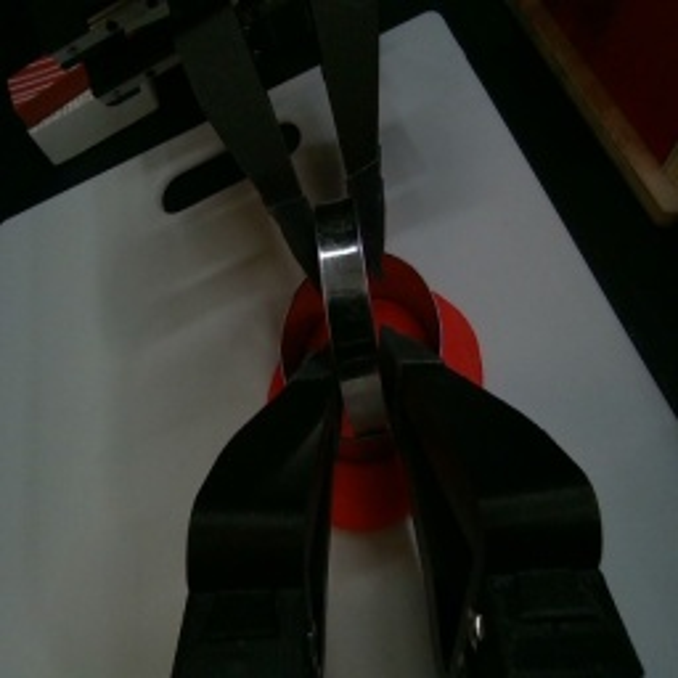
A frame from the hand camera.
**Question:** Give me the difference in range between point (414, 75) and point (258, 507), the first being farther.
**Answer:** 7.0 in

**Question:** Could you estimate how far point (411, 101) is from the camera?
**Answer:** 9.6 in

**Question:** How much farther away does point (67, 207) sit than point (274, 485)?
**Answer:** 7.2 in

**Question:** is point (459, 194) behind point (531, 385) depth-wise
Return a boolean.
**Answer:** True

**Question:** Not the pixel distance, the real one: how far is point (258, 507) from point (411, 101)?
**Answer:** 8.7 in

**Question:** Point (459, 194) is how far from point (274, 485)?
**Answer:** 7.0 in

